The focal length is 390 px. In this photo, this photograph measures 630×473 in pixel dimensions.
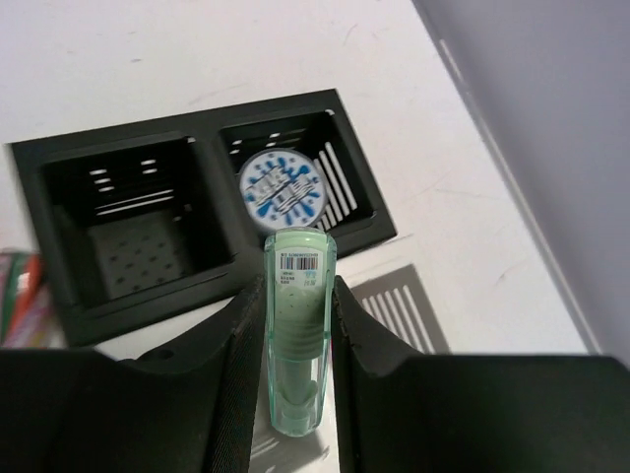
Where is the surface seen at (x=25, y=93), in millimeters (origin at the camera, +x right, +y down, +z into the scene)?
(-242, -124, 318)

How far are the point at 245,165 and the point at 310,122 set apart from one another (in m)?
0.052

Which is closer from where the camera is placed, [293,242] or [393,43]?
[293,242]

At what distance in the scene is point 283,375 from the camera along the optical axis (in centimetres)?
14.9

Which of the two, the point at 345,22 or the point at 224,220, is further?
the point at 345,22

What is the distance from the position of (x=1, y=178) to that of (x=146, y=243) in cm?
12.6

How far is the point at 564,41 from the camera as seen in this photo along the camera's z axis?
0.391 m

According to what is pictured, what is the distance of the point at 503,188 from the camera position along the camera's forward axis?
45.8cm

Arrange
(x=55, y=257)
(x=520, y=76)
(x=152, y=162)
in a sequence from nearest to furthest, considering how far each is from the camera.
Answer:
(x=55, y=257), (x=152, y=162), (x=520, y=76)

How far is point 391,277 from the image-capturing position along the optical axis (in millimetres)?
240

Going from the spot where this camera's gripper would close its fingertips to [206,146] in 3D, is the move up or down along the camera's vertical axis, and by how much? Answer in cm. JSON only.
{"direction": "up", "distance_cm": 7.1}

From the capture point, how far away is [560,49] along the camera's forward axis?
1.301ft

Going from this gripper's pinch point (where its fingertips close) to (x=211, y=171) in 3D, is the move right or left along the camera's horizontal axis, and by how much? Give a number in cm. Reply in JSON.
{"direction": "left", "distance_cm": 5.1}

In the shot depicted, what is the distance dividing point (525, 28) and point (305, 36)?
0.798ft

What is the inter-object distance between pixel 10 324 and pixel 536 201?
20.98 inches

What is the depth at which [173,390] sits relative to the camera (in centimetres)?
5.1

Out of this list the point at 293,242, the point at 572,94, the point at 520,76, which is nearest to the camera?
the point at 293,242

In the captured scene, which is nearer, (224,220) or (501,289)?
(224,220)

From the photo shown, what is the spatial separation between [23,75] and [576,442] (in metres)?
0.425

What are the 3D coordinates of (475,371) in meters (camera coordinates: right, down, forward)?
(0.014, 0.011, 0.033)

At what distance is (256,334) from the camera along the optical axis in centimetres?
12.0

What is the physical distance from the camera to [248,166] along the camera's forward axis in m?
0.259

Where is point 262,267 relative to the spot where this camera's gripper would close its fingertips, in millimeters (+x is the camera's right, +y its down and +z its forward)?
(-22, -3, 60)

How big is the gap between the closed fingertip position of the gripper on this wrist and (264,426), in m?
0.088

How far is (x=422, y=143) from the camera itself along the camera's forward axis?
0.438 meters

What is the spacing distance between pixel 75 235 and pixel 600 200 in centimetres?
48.7

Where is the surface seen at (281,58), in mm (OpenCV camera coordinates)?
(-36, -195, 408)
